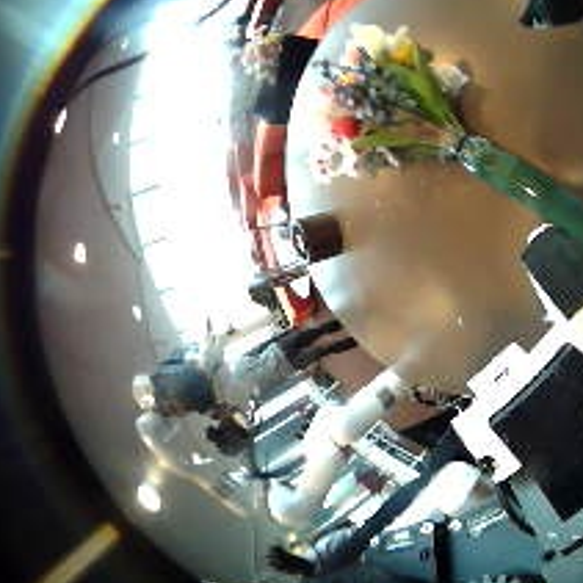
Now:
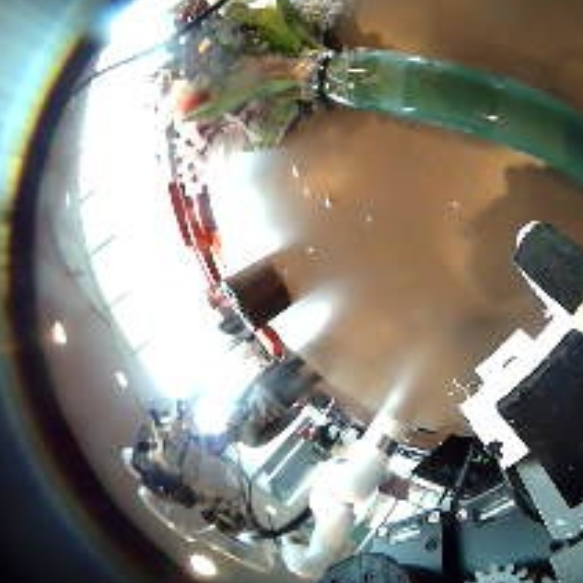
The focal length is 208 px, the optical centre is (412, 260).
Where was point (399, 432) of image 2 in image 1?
[399, 387]
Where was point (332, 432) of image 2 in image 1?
hidden
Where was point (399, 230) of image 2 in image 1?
[442, 193]
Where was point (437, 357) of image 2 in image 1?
[450, 295]
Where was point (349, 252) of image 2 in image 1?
[406, 207]
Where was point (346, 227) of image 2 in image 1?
[408, 190]
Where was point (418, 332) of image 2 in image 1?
[440, 271]
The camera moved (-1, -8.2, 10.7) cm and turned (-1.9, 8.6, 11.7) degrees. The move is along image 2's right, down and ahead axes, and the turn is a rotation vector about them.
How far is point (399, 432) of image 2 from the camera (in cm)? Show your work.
Match in image 1: (399, 387)
Lens distortion: too large to triangulate
Estimated depth ≈ 44.3 cm
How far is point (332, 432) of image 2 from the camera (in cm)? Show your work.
Match in image 1: hidden, so can't triangulate
Estimated depth ≈ 380.8 cm
